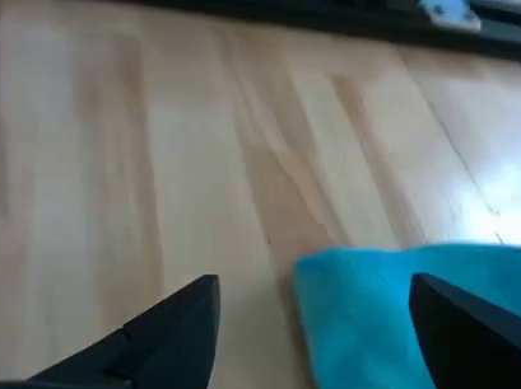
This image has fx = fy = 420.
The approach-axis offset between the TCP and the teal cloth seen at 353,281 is 43 mm.
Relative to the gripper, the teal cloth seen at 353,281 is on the right.
